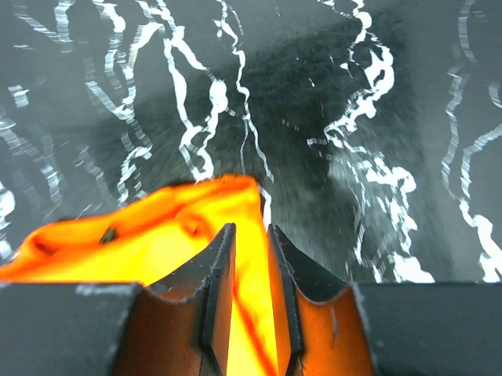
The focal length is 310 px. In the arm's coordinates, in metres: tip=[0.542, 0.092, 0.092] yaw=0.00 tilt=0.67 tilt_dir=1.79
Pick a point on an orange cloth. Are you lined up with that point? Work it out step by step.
Orange cloth: at (166, 227)
Spot straight below the gripper: (270, 194)
Offset right in the picture: about -0.070 m
Offset up in the picture: about -0.019 m
Picture right, in the arm's axes = (cos(yaw), sin(yaw)) = (cos(0.00), sin(0.00)) = (1.000, 0.000)
Picture up, in the arm's axes = (-sin(yaw), cos(yaw)) = (0.000, 1.000)
Move = offset right * picture right + offset up * picture up = -0.070 * (1.000, 0.000) + (-0.019) * (0.000, 1.000) = (-0.070, -0.019) m
Target = tip + move = (0.542, 0.092) + (-0.070, -0.019) = (0.472, 0.073) m
Length of the move = sqrt((-0.070)^2 + (-0.019)^2) = 0.073 m
Lined up (within 0.02 m)? 0.073 >= 0.02, so no
